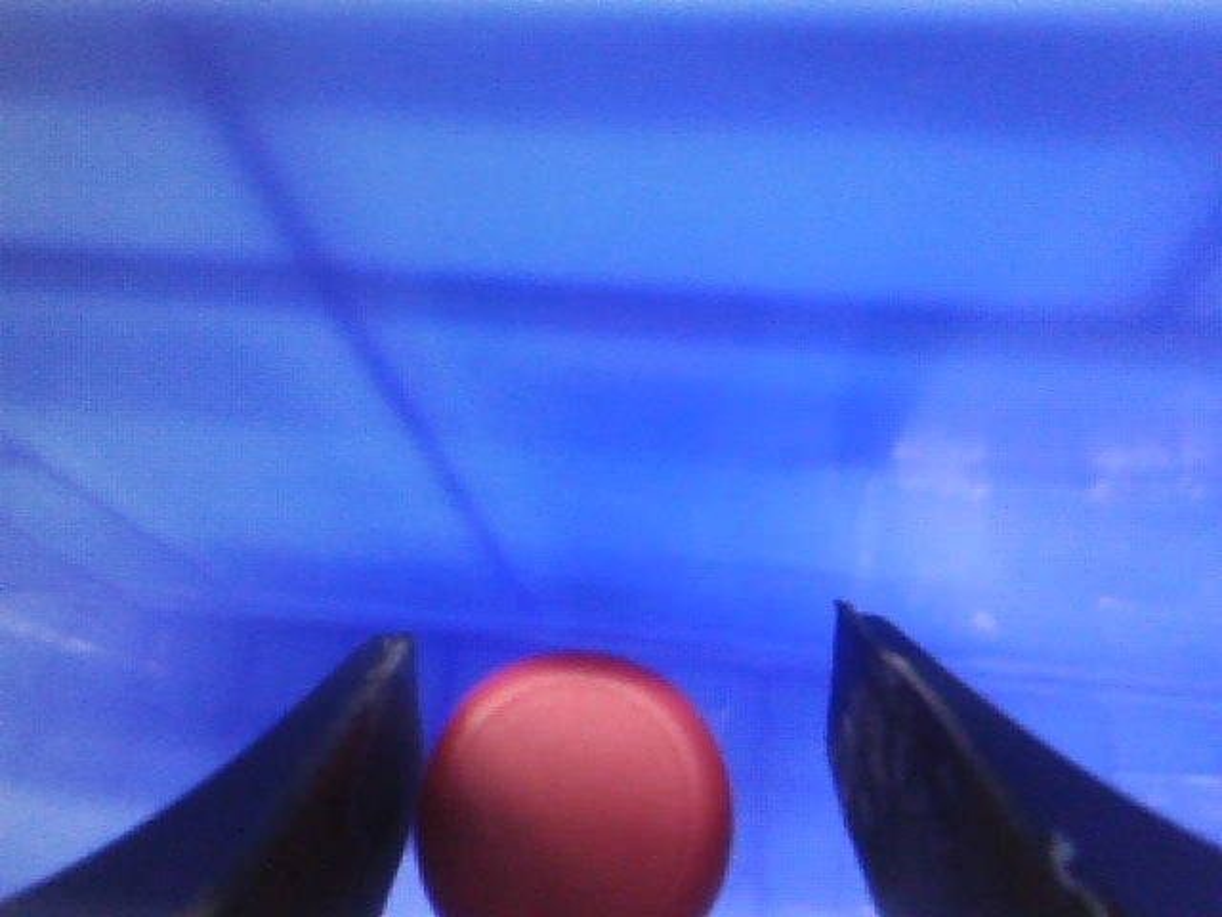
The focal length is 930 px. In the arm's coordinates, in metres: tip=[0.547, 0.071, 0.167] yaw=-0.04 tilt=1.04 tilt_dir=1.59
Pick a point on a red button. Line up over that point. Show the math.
Red button: pixel (575, 788)
Spot straight below the gripper: (628, 707)
Gap right in the image ≈ -0.007 m
Gap up in the image ≈ -0.009 m
Image right, in the arm's axes = (cos(yaw), sin(yaw)) = (cos(-0.04), sin(-0.04)) = (0.999, -0.040)
Image up, in the arm's axes = (-sin(yaw), cos(yaw)) = (0.040, 0.999)
Move = gap right × image right + gap up × image up = -0.007 × (0.999, -0.040) + (-0.009) × (0.040, 0.999) = (-0.007, -0.009) m
Goal = tip + move = (0.547, 0.071) + (-0.007, -0.009) = (0.540, 0.062) m
Distance to move = √((-0.007)² + (-0.009)²) = 0.011 m
Lined up to begin with (within 0.02 m)? 0.011 < 0.02, so yes
